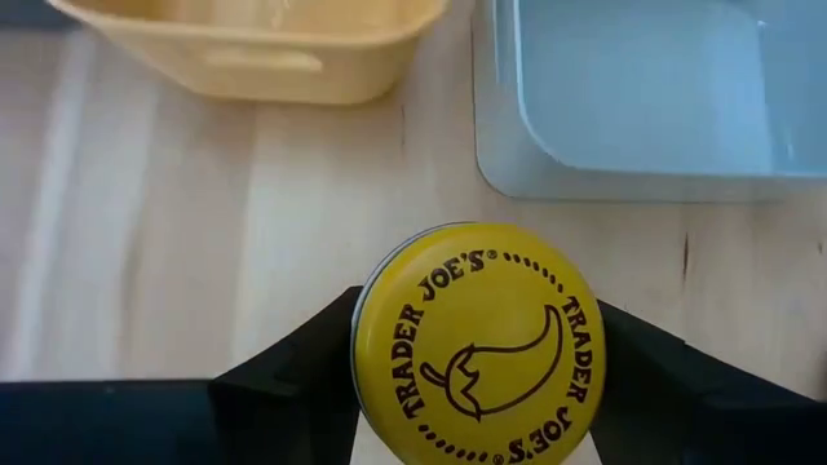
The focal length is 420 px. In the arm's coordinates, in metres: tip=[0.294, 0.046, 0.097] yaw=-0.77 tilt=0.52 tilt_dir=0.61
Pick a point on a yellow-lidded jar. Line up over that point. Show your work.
Yellow-lidded jar: at (478, 342)
Where the gripper would land: (456, 310)
Offset right in the image ≈ -0.003 m
Offset up in the image ≈ -0.006 m
Image right, in the arm's axes = (cos(yaw), sin(yaw)) = (cos(-0.77), sin(-0.77)) = (0.718, -0.696)
Image up, in the arm's axes = (-sin(yaw), cos(yaw)) = (0.696, 0.718)
Move = offset right * image right + offset up * image up = -0.003 * (0.718, -0.696) + (-0.006) * (0.696, 0.718) = (-0.006, -0.002) m
Target = tip + move = (0.294, 0.046) + (-0.006, -0.002) = (0.288, 0.044) m
Length of the move = sqrt((-0.006)^2 + (-0.002)^2) = 0.006 m
Lined up to begin with (within 0.02 m)? 0.006 < 0.02, so yes
